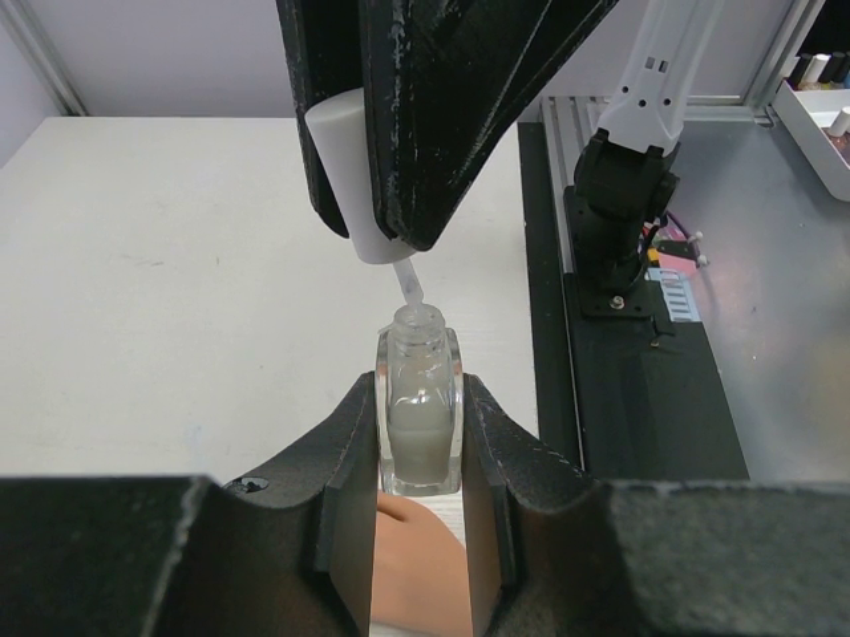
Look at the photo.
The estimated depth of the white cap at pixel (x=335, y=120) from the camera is 0.090 meters.
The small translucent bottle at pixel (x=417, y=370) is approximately 0.020 meters in width.
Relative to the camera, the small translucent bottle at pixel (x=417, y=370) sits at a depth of 0.120 meters.
